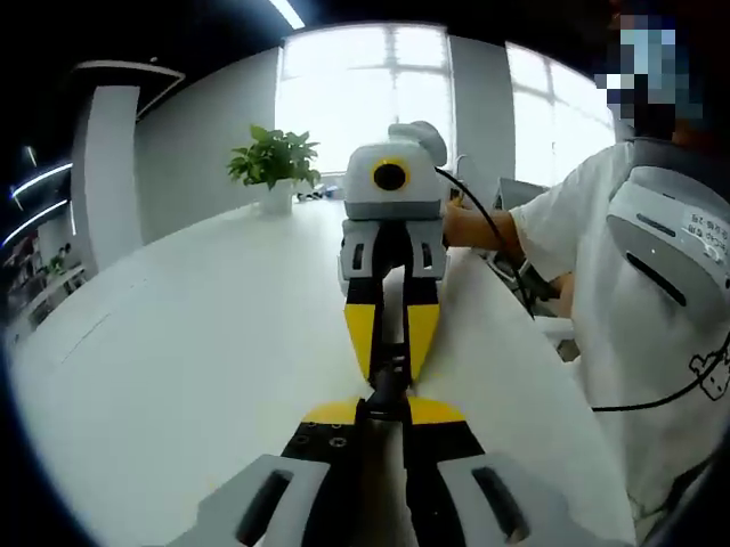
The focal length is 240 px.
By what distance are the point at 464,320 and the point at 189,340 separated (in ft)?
0.882

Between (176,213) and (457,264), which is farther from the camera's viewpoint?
(176,213)

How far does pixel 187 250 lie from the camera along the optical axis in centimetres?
50.0

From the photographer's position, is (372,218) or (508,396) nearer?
(508,396)

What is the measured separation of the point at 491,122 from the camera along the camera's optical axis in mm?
1798

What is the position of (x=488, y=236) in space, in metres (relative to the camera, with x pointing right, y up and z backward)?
(0.162, 0.075, -0.319)

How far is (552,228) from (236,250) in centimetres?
58.0

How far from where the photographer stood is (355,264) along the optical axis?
0.192 metres

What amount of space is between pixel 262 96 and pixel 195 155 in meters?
1.053

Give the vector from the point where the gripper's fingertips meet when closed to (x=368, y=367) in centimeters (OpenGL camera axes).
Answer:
(-0.2, 0.0, -2.4)

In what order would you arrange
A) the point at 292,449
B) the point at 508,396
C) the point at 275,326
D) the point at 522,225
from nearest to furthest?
the point at 292,449 → the point at 508,396 → the point at 275,326 → the point at 522,225

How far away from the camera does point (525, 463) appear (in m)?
0.086

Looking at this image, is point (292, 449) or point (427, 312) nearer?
point (292, 449)

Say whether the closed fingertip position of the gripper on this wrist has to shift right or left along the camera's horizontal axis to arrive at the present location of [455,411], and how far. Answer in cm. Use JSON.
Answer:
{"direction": "right", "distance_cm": 3.5}

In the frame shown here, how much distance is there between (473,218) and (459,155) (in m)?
2.159

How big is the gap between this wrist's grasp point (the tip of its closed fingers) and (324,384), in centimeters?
4.4

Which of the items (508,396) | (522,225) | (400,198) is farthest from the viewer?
(522,225)

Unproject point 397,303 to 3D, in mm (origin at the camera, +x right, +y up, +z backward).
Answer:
(21, -16, -243)

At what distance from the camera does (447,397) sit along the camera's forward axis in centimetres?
13.8

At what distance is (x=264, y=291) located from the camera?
27.4cm

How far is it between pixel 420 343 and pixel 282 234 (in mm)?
491

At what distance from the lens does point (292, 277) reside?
1.008 ft

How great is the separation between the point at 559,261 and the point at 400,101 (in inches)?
92.43

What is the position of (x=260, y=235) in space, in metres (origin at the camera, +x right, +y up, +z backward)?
(-0.289, 0.131, -0.543)

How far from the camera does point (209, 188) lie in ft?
6.902

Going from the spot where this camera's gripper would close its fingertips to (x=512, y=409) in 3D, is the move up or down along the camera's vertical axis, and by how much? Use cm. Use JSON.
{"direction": "down", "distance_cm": 2.6}

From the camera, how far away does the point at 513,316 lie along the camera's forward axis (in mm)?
213
